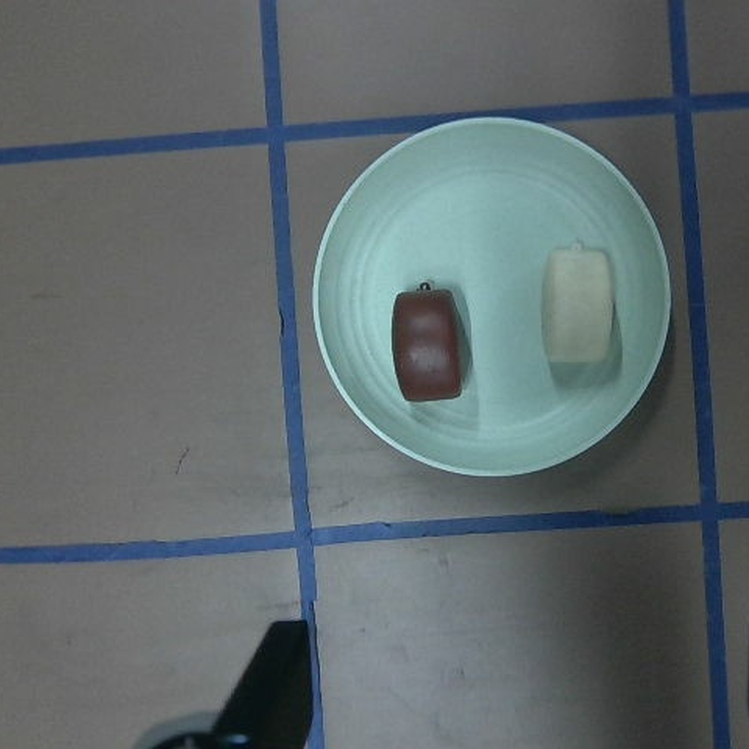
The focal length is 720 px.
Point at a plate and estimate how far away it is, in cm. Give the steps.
Position in the image: (467, 206)
Edge pixels: (314, 297), (670, 297)
Apparent span = 670 - 314 = 356 px
Real span ≈ 20.1 cm
Distance from the camera = focal length × real span / apparent span = 720 × 20.1 / 356 = 40.7 cm
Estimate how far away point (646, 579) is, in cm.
43.1
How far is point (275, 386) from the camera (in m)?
0.43
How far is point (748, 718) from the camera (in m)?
0.43
